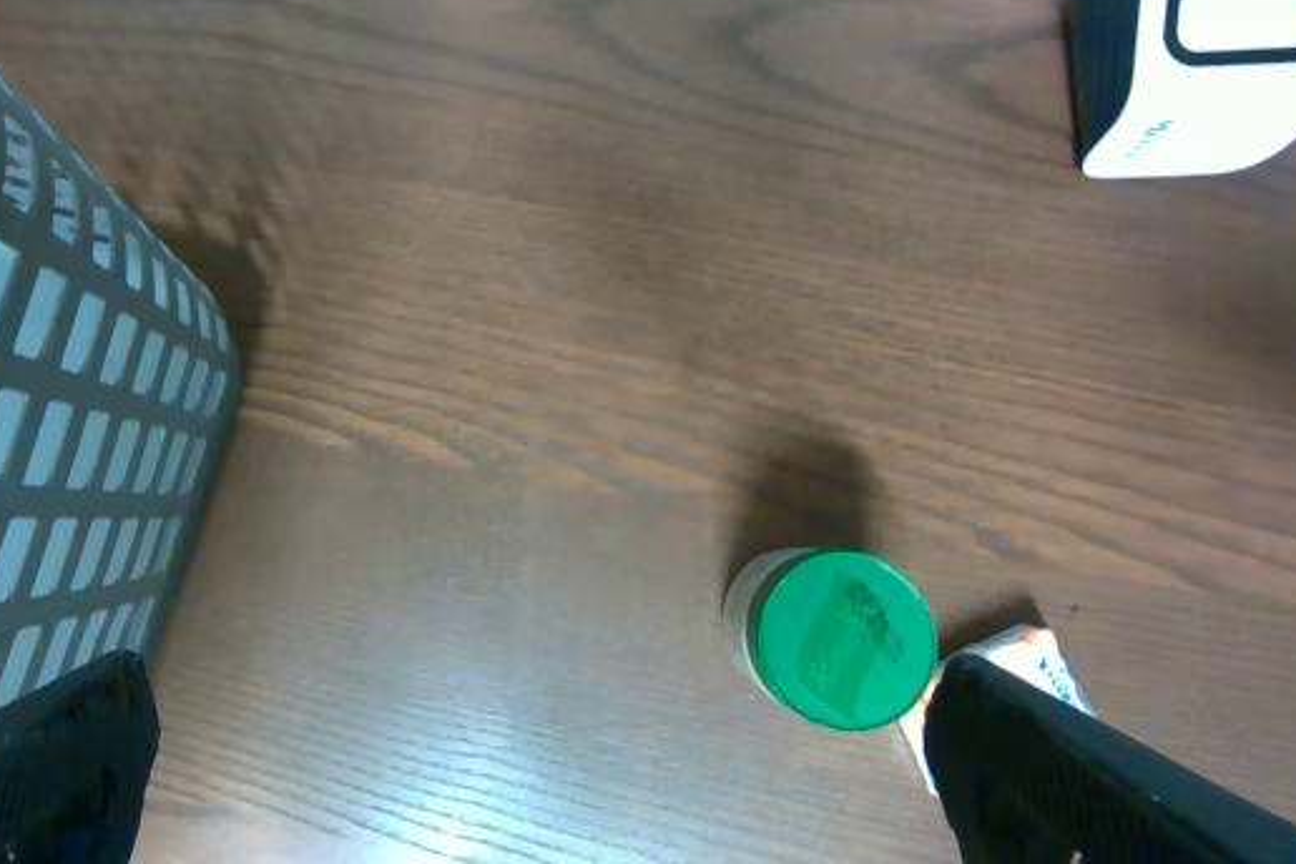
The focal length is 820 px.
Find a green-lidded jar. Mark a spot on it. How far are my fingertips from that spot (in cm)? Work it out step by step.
Where the fingertips would meet: pixel (526, 701), depth ≈ 9.5 cm
Green-lidded jar: pixel (825, 614), depth ≈ 30.3 cm
Ahead = object depth − fingertip depth = 30.3 − 9.5 = 20.8 cm
Right of the fingertips ≈ 10.9 cm
Down from the fingertips ≈ 4.1 cm
Distance = √(ahead² + right² + down²) = √(20.8² + 10.9² + 4.1²) = 23.8 cm
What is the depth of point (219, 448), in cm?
39.7
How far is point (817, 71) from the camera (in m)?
0.425
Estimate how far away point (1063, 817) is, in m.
0.074
